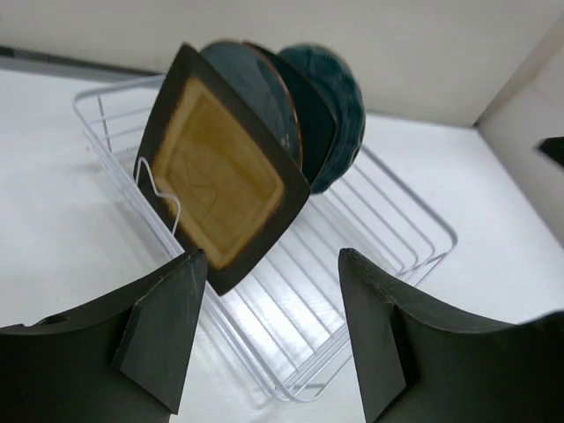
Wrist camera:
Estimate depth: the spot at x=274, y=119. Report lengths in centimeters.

Its depth is about 34.3 centimeters.

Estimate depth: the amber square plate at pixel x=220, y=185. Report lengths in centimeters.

Its depth is about 33.6 centimeters.

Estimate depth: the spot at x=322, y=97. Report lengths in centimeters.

Its depth is about 34.8 centimeters.

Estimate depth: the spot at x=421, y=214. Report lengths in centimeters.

Its depth is about 61.9 centimeters.

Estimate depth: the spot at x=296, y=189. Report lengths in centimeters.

Its depth is about 28.6 centimeters.

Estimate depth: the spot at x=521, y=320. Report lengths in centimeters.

Its depth is about 54.3 centimeters.

